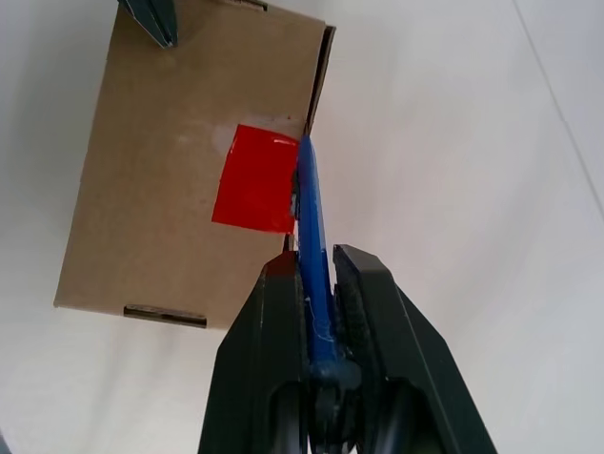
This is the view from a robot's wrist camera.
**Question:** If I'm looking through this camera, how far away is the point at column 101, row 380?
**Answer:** 20.2 centimeters

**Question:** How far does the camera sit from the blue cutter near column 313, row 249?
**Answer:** 8.7 centimeters

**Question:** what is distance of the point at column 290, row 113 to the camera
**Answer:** 14.7 centimeters

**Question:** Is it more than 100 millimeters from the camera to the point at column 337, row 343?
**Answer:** nope

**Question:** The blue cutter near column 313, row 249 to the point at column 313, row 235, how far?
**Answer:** 0.5 centimeters

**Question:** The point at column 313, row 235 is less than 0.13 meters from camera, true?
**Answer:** yep

